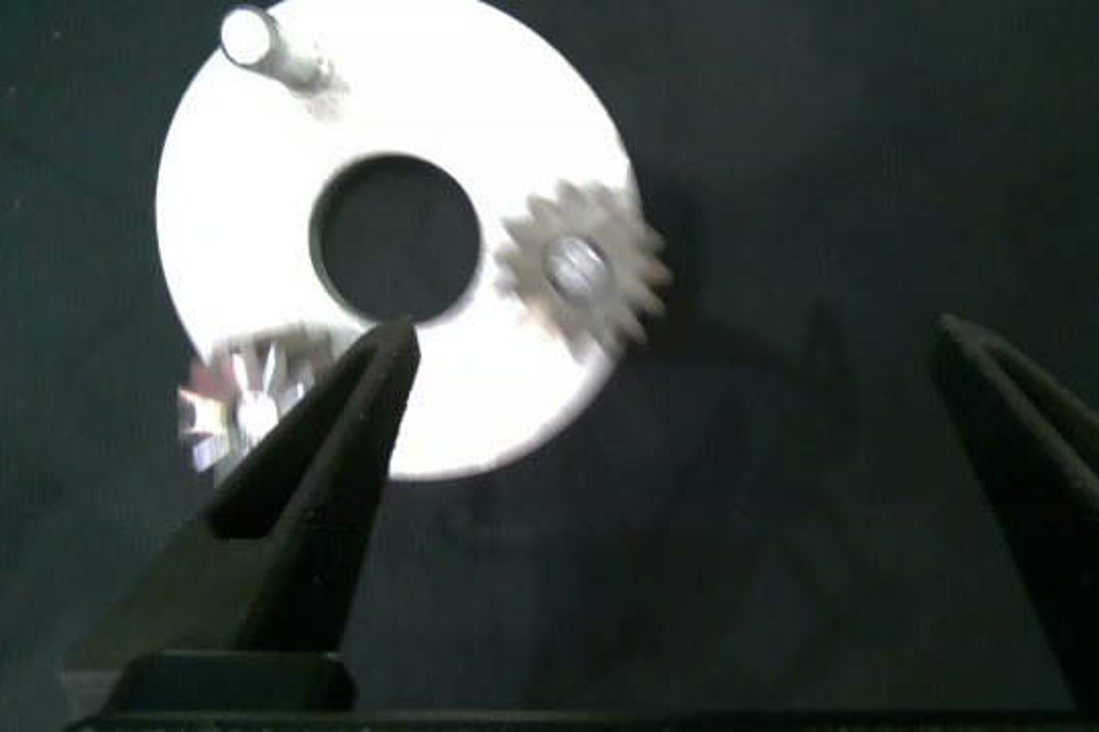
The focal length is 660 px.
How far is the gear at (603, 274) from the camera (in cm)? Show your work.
Physical size ≈ 3.9 cm
Edges: (530, 212), (648, 312)
Apparent size = sqrt((648 - 530)^2 + (312 - 212)^2) = 155 px
Depth = focal length * physical size / apparent size = 660 * 3.9 / 155 = 16.6 cm
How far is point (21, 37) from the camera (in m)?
0.183
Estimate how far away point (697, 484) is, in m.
0.209
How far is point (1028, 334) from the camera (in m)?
0.195
